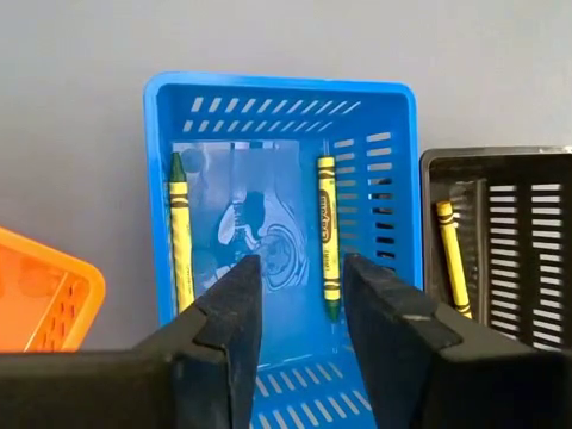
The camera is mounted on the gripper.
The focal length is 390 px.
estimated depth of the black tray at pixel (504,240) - 25.7 centimetres
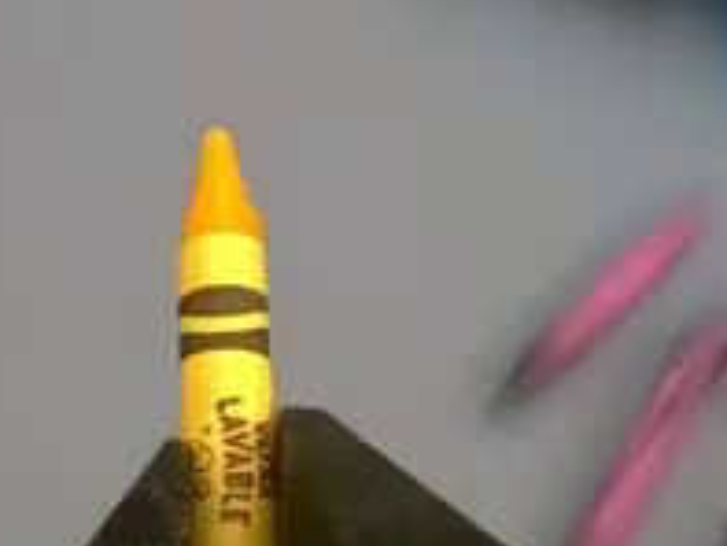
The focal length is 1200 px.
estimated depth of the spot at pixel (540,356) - 24.8 centimetres
